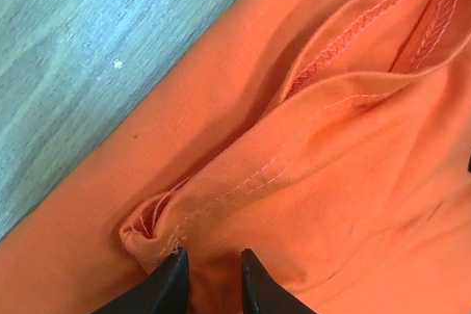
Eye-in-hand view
**lateral offset of the orange cloth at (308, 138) from the gripper fingers?
A. right 1.4 inches B. left 1.4 inches**
A

**How far is the orange cloth beyond where the jaws currently end, along the gripper axis?
A. 1.2 inches B. 0.6 inches C. 0.3 inches D. 2.6 inches**
A

